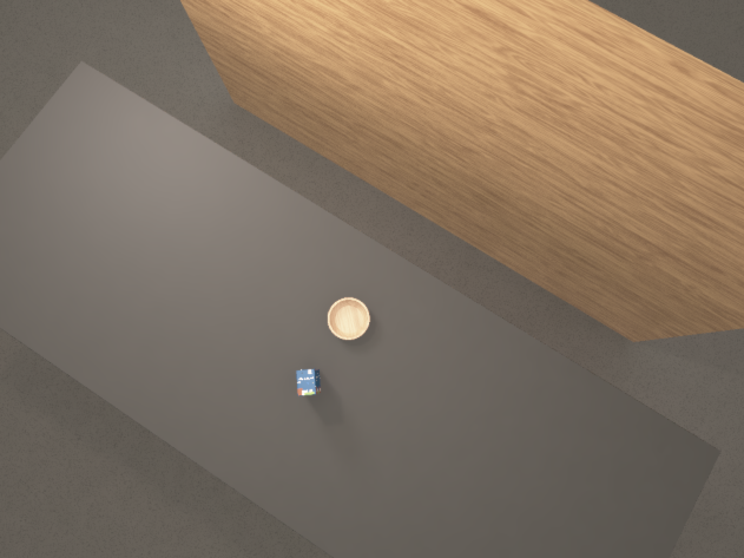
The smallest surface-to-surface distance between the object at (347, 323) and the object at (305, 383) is 3 in.
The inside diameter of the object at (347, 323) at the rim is 3 in.
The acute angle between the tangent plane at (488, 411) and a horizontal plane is 0 deg.
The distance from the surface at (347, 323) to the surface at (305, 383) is 7 in.
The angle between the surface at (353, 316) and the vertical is 90 deg.
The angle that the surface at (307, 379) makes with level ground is 0 deg.
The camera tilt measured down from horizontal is 79 deg.
